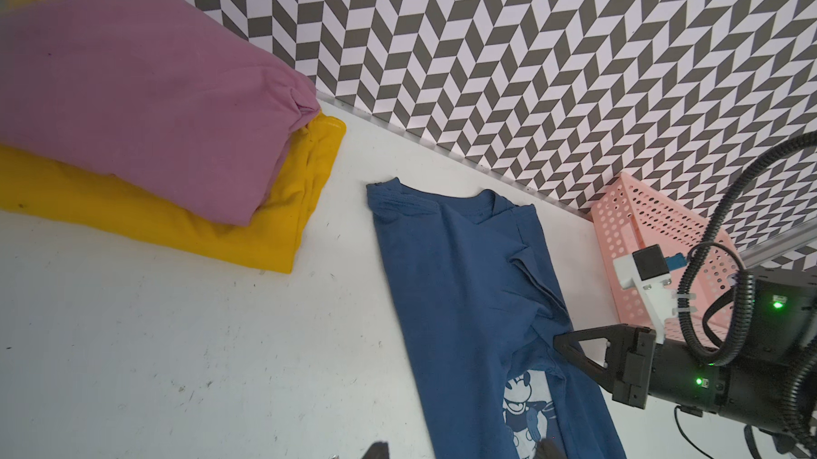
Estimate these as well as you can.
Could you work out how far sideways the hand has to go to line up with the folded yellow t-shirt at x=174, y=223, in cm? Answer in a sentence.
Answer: The lateral shift required before the jaws line up with the folded yellow t-shirt at x=174, y=223 is 20.7 cm to the left.
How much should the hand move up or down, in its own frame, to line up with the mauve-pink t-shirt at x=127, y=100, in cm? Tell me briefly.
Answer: Go 9.0 cm up.
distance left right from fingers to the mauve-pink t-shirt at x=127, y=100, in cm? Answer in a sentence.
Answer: I need to move sideways to line up with the mauve-pink t-shirt at x=127, y=100, and the move is 22.4 cm to the left.
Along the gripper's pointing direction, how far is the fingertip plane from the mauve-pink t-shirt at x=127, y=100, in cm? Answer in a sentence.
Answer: In the pointing direction, the distance still to close between the jaws and the mauve-pink t-shirt at x=127, y=100 is 18.4 cm.
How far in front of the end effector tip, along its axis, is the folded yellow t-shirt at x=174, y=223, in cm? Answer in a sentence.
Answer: The approach-axis offset between the TCP and the folded yellow t-shirt at x=174, y=223 is 16.4 cm.
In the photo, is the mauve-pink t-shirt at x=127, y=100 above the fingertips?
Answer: Yes.
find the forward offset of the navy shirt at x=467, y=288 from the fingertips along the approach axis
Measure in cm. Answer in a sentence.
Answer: In the pointing direction, the distance still to close between the jaws and the navy shirt at x=467, y=288 is 24.7 cm.
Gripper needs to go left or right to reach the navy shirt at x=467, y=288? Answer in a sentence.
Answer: To center on the navy shirt at x=467, y=288, the arm must translate right.
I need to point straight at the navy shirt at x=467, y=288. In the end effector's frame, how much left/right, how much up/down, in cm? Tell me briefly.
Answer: Shift 3.2 cm to the right and 9.4 cm down.
